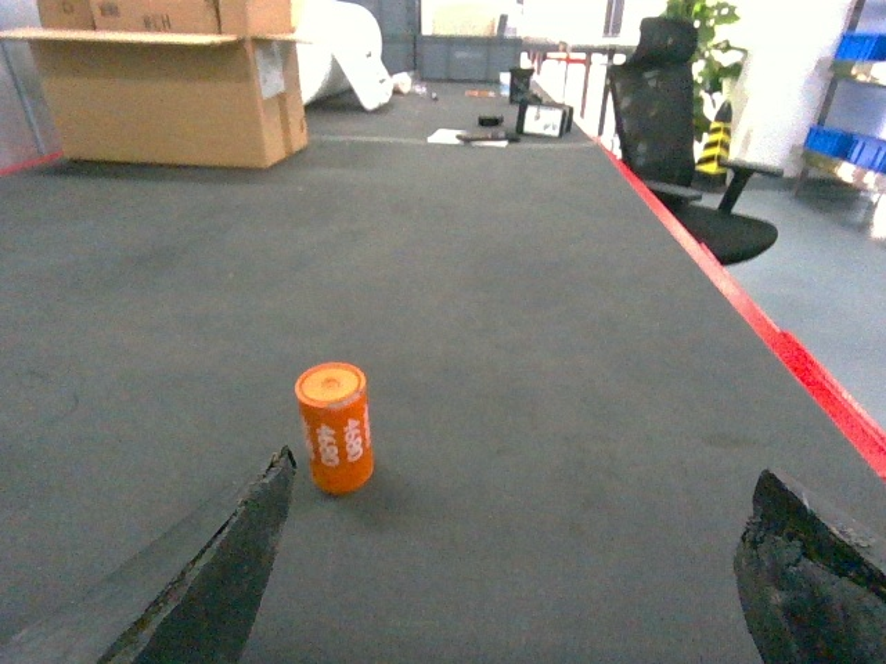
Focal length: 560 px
the orange cap near (335, 426) width estimate = 42 millimetres
farther object (the orange cap near (335, 426) | the red border strip near (775, 346)) = the red border strip
the orange cap near (335, 426) estimated length = 92 millimetres
